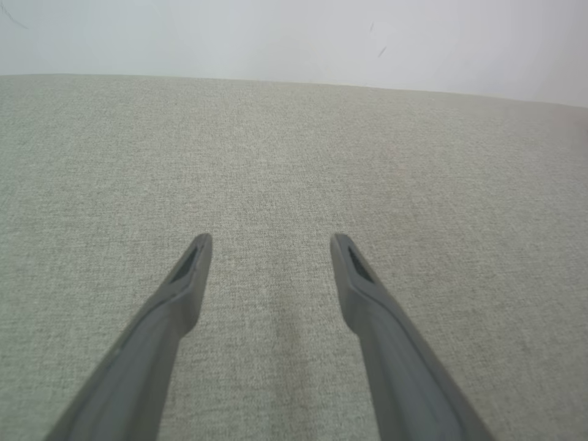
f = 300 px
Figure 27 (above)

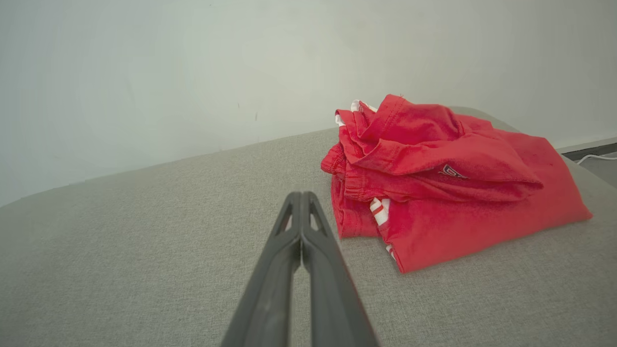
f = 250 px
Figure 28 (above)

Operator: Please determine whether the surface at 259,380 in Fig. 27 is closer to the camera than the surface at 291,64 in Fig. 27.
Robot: Yes
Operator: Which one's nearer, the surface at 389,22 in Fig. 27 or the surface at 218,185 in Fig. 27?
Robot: The surface at 218,185 in Fig. 27
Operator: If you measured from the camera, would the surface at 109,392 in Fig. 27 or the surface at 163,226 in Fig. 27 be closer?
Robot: The surface at 109,392 in Fig. 27
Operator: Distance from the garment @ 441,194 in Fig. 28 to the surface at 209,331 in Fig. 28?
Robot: 8.6 inches
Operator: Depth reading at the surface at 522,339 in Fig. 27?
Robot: 6.2 inches
